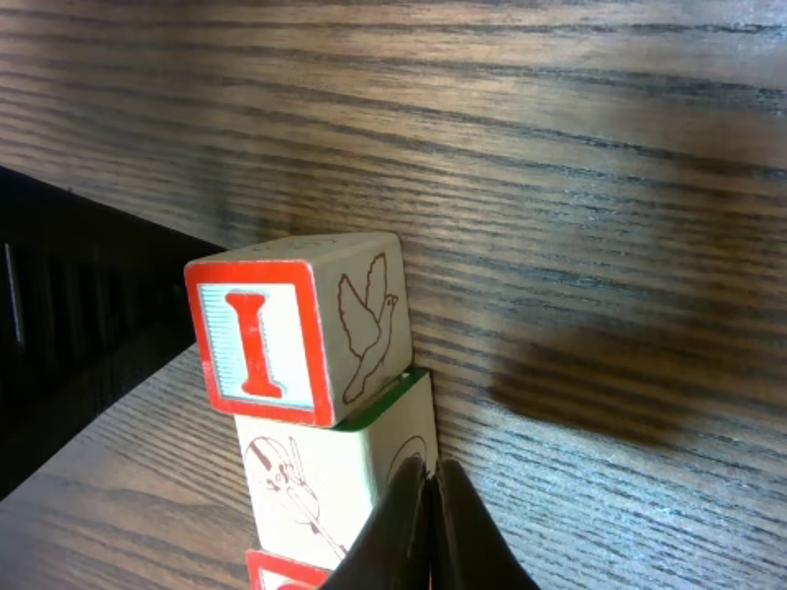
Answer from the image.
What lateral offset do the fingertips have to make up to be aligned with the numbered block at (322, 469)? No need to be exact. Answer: Probably 2 cm to the left.
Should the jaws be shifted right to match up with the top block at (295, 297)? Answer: no
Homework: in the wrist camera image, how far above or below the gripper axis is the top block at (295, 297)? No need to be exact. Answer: Offset is 3 cm up.
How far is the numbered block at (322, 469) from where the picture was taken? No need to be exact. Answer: Maybe 10 cm.
